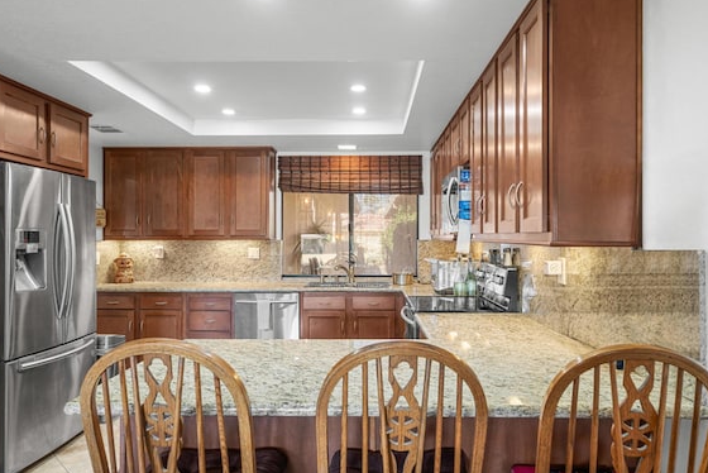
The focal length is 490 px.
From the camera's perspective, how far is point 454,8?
74.7 inches

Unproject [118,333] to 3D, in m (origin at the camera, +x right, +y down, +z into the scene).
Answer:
(-2.20, 0.90, 4.59)

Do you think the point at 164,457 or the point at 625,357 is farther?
the point at 164,457

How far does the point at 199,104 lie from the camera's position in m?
3.80

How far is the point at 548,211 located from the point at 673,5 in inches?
29.2

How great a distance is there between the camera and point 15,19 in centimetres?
206

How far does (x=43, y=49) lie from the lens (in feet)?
7.78

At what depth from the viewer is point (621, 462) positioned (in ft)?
3.43

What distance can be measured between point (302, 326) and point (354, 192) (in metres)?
1.52

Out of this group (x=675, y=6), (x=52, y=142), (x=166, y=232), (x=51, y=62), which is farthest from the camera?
(x=166, y=232)

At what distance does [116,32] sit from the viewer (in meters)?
2.14

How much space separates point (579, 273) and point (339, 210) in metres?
3.26

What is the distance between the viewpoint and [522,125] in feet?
6.47

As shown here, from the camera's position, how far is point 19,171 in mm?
2758

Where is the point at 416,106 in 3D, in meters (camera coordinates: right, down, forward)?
(0.43, -0.89, 3.34)

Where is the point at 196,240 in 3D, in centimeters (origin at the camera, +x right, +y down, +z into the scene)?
(-158, 5, 494)

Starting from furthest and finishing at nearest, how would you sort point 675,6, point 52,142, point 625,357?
point 52,142, point 675,6, point 625,357

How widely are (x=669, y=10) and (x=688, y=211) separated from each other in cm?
65

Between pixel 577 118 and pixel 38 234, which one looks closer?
pixel 577 118

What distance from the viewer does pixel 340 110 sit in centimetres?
396

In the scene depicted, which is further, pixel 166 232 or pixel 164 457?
pixel 166 232

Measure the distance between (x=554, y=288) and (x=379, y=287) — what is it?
2277mm

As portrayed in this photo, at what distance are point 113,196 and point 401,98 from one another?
3.06 meters
